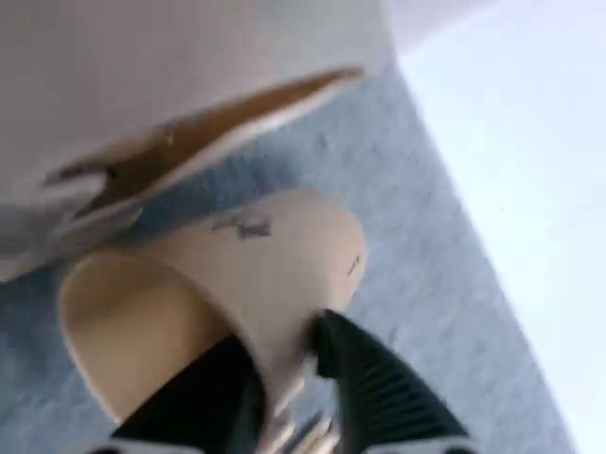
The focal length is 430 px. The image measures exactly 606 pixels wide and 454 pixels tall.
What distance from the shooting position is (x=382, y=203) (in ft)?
0.77

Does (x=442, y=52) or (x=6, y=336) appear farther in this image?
(x=442, y=52)

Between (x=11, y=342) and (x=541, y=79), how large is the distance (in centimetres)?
28.4

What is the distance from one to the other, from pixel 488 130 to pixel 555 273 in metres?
0.12

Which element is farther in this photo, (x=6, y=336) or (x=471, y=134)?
(x=471, y=134)

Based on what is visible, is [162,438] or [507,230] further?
[507,230]

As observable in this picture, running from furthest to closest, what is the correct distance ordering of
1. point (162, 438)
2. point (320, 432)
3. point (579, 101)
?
point (579, 101), point (320, 432), point (162, 438)

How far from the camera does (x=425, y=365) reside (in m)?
0.24

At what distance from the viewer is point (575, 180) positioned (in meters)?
0.27

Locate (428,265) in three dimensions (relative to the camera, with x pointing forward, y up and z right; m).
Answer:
(0.255, -0.023, 0.068)

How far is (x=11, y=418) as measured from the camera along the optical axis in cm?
12.1

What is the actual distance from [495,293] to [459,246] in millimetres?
53

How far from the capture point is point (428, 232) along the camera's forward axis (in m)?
0.26

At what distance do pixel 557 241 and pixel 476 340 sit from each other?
0.09 metres

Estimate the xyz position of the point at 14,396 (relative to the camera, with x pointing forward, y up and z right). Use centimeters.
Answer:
(12.2, -4.9, -8.6)

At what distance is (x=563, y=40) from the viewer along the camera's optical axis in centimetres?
23.9

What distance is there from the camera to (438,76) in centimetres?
27.6

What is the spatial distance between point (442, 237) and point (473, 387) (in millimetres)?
100

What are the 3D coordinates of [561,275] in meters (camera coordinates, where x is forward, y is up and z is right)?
(0.314, -0.035, 0.180)

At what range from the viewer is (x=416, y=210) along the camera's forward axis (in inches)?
9.90

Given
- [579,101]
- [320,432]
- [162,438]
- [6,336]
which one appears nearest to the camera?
[162,438]

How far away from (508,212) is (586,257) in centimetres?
6.1

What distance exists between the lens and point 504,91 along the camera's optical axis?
269 mm
